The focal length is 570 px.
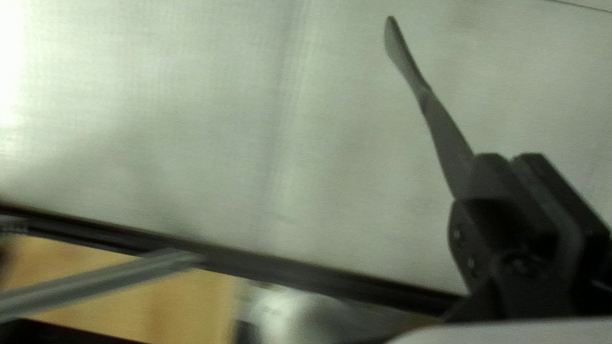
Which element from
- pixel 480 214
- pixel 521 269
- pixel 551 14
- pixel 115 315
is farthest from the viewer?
pixel 115 315

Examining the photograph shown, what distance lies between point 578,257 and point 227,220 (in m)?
0.505

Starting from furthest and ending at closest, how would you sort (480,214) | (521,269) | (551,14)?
(551,14)
(480,214)
(521,269)

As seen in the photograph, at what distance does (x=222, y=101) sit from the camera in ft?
1.820

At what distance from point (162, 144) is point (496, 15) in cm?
33.5

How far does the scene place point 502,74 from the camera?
53.6 cm

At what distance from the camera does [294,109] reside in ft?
1.822

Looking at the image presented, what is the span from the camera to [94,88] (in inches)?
21.82

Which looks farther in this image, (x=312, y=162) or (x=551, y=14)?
(x=312, y=162)

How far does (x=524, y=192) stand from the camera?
5.35 inches

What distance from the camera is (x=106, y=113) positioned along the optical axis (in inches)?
22.19

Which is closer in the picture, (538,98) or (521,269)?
(521,269)

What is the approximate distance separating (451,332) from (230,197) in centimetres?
52.2

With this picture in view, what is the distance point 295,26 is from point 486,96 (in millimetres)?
189

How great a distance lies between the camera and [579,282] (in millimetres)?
124

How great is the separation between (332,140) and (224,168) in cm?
11.3

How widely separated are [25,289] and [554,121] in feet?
1.701

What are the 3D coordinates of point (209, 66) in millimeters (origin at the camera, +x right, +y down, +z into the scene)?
(-91, -100, 542)

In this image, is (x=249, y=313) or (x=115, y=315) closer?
(x=249, y=313)

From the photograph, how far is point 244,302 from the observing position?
0.588 metres

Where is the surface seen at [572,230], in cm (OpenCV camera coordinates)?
(5.6, 1.3, 12.4)

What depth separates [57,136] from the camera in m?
0.576

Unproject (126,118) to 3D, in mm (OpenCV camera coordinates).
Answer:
(-179, -54, 565)
